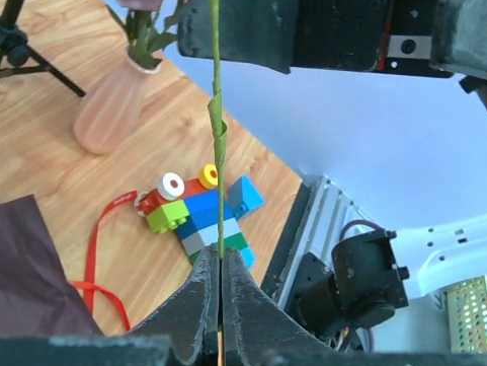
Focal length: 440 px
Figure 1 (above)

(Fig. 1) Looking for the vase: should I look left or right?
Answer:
Left.
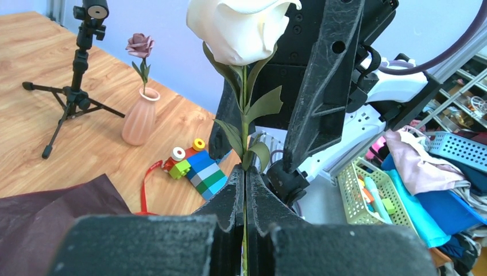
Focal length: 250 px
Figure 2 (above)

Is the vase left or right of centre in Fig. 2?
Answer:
Left.
